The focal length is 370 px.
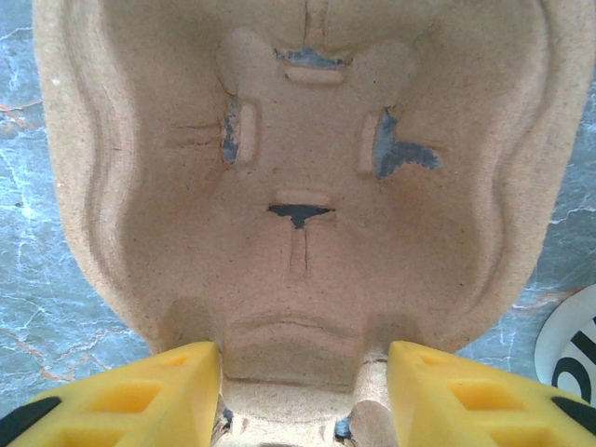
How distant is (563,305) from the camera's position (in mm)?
126

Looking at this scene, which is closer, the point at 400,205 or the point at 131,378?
the point at 131,378

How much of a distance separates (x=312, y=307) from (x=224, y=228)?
0.037 m

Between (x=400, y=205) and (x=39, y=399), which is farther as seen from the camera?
(x=400, y=205)

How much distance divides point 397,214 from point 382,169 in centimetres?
1.7

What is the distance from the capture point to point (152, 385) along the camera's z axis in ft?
0.230

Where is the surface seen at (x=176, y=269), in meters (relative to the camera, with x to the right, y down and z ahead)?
(-0.032, 0.012, 0.092)

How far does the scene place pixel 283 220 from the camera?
0.117 metres

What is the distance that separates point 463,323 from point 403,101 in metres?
0.064

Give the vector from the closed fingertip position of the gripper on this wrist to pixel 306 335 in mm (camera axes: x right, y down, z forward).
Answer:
(1, -9, -10)

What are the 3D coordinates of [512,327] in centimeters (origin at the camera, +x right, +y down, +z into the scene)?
(7.7, 3.9, 13.1)

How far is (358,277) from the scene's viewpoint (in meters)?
0.096

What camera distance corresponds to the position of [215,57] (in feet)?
0.349

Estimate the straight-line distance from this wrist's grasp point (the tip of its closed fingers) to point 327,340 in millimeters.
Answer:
14

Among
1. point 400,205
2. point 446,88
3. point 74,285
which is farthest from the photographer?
point 74,285

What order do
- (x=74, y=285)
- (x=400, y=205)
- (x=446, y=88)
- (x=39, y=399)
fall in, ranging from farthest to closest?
(x=74, y=285)
(x=400, y=205)
(x=446, y=88)
(x=39, y=399)

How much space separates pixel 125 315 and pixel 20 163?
0.250 feet

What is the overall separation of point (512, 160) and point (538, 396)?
0.144 feet

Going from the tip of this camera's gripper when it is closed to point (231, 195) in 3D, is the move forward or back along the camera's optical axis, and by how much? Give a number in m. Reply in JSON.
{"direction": "forward", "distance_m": 0.026}

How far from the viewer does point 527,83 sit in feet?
0.220

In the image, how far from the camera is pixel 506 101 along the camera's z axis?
7.0 centimetres

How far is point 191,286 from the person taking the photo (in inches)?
3.61

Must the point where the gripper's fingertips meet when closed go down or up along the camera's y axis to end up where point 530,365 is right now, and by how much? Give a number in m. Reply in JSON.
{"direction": "down", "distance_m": 0.019}

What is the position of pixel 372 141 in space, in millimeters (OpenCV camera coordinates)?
(22, -25, 114)

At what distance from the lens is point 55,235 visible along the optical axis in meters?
0.128

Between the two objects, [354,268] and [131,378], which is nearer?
[131,378]

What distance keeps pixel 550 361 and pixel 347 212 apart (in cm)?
8.5
